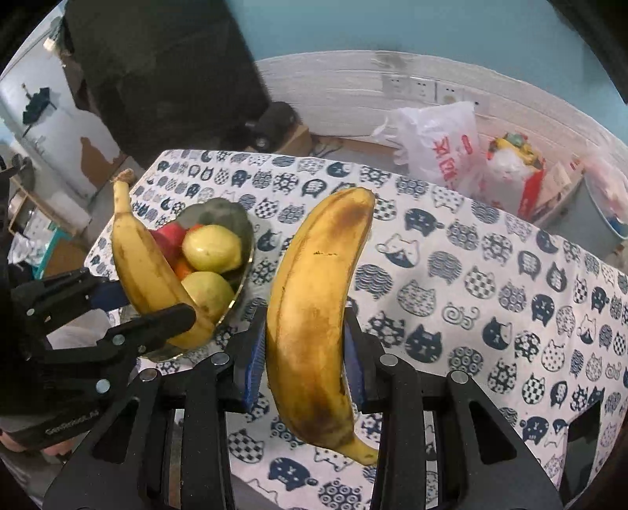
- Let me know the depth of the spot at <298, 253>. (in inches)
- Its depth is about 4.2 inches.
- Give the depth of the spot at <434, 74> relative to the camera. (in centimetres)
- Close to 47.0 centimetres.
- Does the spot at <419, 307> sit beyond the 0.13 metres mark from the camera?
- yes
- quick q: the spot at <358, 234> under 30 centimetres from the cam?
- yes
